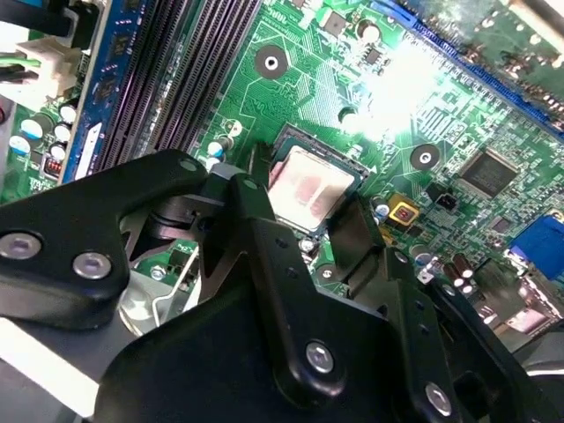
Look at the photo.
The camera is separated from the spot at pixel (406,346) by 7.6 cm.
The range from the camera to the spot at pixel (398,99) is 13.6 cm.
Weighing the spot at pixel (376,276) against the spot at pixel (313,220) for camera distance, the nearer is the spot at pixel (376,276).
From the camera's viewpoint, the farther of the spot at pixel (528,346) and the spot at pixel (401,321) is the spot at pixel (528,346).
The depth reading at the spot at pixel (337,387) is 6.0 cm.
